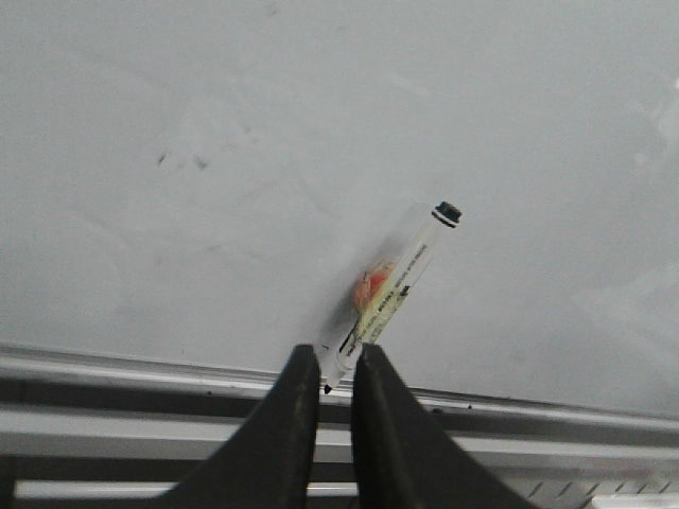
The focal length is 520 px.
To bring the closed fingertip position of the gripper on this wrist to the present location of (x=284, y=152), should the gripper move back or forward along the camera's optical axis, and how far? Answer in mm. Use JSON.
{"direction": "forward", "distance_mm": 137}

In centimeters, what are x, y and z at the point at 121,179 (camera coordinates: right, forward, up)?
(-9.9, 23.7, 2.4)

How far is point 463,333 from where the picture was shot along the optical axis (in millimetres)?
355

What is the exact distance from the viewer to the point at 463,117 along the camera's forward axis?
0.271 metres

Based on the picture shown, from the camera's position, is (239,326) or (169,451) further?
(169,451)

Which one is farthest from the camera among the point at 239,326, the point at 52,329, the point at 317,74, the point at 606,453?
the point at 606,453

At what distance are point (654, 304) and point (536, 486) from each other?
0.730 feet

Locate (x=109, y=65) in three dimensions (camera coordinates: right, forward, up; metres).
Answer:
(-0.093, 0.213, 0.068)

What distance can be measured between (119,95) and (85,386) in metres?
0.166

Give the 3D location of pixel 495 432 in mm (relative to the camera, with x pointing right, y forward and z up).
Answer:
(130, 440, -166)

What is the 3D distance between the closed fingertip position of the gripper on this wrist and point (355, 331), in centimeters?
18.6

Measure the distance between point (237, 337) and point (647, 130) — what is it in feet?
0.882

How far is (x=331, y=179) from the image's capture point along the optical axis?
0.268 m

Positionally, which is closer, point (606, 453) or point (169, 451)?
point (169, 451)

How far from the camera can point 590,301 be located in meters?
0.375

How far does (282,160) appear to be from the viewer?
0.836 ft

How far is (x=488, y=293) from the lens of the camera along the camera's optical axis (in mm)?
342

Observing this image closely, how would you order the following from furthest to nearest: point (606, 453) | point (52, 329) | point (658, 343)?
point (606, 453) → point (658, 343) → point (52, 329)

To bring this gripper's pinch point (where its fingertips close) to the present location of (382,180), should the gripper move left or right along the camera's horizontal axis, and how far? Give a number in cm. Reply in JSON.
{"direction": "right", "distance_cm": 2.3}

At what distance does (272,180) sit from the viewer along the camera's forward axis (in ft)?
0.849

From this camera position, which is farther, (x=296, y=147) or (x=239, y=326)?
(x=239, y=326)

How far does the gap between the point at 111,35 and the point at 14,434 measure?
0.221 metres

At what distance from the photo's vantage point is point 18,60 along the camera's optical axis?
20.4 centimetres

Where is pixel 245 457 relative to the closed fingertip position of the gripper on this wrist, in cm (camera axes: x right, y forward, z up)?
(-1.2, -4.6, 0.3)

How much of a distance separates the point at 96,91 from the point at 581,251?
29.8 cm

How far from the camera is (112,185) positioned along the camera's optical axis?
237 millimetres

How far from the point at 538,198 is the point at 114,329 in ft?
0.819
